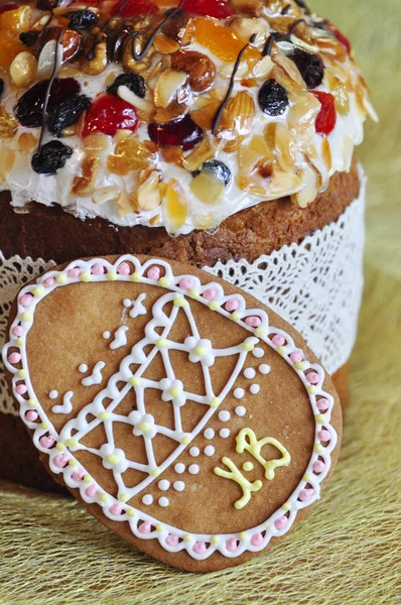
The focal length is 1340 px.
**Question:** Length of the orange candied fruit at x=222, y=40?
**Answer:** Roughly 0.022 meters

**Question:** Would you mind estimating how wide the red candied cherry at x=110, y=116 is?
**Answer:** Roughly 0.016 meters

**Question:** Measure how far the orange candied fruit at x=222, y=40 and the red candied cherry at x=110, y=116 are from each other.
**Answer:** Roughly 0.045 meters

